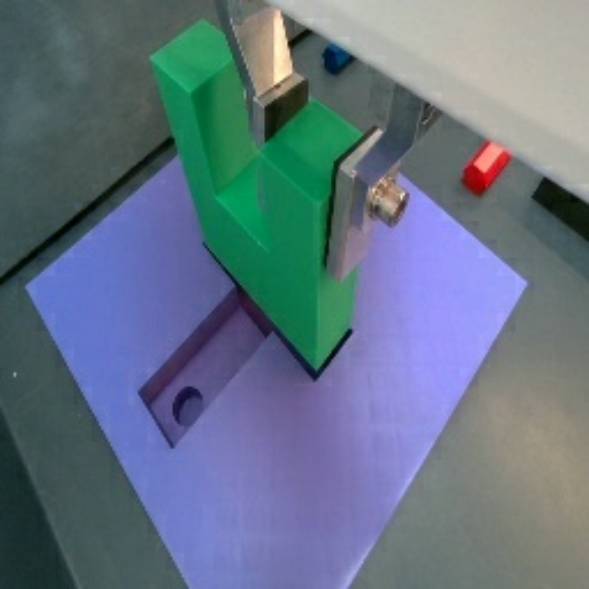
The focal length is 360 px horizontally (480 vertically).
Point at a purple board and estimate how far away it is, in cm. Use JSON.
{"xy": [286, 479], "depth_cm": 18.6}
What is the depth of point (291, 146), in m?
0.13
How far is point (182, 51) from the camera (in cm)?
16.1
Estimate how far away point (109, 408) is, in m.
0.20
